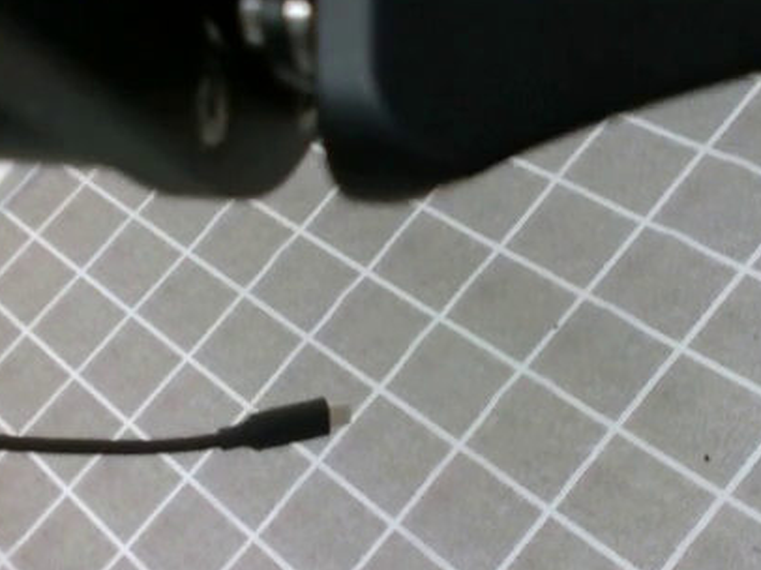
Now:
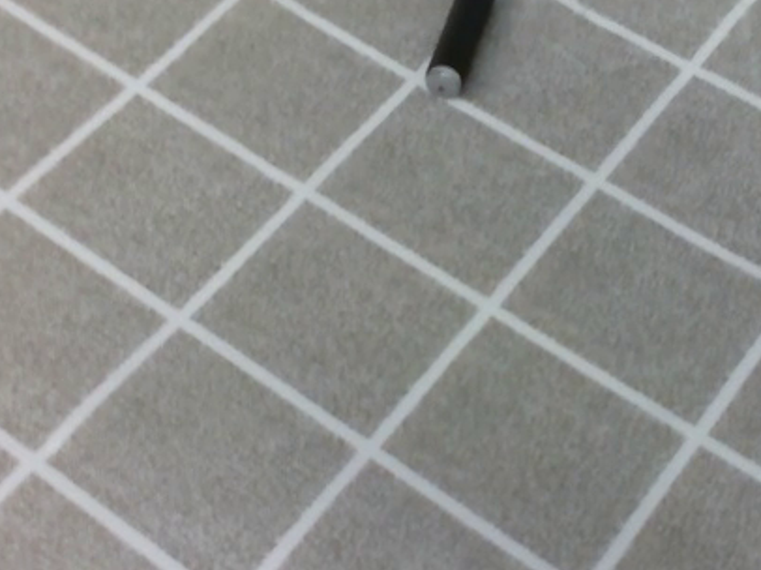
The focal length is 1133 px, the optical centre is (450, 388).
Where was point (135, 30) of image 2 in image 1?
out of view
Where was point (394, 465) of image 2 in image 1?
out of view
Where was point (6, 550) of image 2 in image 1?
out of view
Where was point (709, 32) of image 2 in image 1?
out of view
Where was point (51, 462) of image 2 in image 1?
out of view
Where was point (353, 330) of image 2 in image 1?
out of view
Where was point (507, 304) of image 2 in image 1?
out of view
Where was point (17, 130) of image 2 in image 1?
out of view
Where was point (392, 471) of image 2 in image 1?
out of view
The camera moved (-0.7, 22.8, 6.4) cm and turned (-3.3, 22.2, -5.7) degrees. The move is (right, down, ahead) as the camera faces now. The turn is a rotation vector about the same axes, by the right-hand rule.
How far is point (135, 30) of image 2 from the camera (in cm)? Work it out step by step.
In image 1: out of view, so can't triangulate
Depth by eye ≈ 29.2 cm
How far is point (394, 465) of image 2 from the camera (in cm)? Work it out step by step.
In image 1: out of view, so can't triangulate
Depth by eye ≈ 23.6 cm
